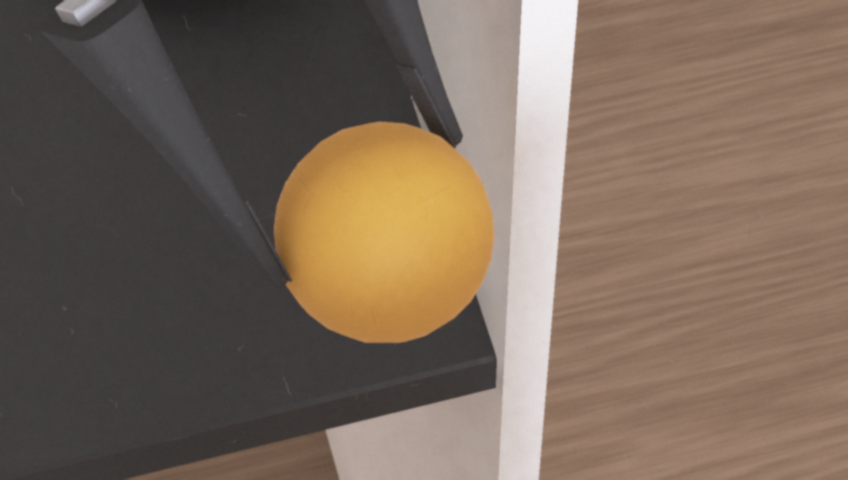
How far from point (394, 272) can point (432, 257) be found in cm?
1.4

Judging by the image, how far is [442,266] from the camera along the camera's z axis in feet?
2.724

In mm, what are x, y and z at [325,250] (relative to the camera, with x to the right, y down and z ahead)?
(-33, 4, 825)

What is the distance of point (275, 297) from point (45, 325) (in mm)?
102

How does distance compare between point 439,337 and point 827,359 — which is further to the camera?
point 827,359

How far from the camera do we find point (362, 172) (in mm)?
826

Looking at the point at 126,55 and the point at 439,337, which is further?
the point at 439,337

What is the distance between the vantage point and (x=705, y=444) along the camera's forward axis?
82.38 inches

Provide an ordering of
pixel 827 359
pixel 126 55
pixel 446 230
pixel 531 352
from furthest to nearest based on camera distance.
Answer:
pixel 827 359 → pixel 531 352 → pixel 446 230 → pixel 126 55

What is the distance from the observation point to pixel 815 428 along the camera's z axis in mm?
2100

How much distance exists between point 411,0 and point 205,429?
288mm

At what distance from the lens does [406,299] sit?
82.9 cm

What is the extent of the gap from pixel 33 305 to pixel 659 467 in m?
1.071

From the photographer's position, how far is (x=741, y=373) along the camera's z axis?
212.8 centimetres

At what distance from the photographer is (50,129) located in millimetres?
1139

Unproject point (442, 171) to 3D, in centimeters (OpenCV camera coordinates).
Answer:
(0.6, -2.3, 83.3)

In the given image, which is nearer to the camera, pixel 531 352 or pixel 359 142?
pixel 359 142

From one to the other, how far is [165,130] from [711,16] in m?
1.582

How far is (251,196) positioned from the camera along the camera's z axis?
1.120 meters

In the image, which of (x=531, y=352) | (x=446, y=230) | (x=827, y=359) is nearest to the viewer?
(x=446, y=230)

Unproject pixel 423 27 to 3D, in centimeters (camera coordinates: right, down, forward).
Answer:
(0.0, -7.3, 84.7)

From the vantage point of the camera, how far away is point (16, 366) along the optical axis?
107.5 cm

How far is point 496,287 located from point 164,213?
0.566 feet
